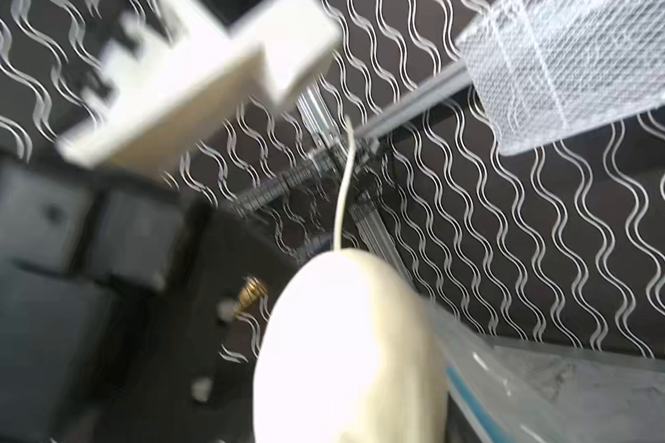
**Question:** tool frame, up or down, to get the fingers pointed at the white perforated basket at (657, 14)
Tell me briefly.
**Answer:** The gripper should go up.

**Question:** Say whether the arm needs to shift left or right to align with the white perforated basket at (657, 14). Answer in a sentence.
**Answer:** The lateral correction needed for the white perforated basket at (657, 14) is to the right.

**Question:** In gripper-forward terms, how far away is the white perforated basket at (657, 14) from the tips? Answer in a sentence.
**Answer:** The fingertips would draw level with the white perforated basket at (657, 14) after a forward move of 17.1cm.

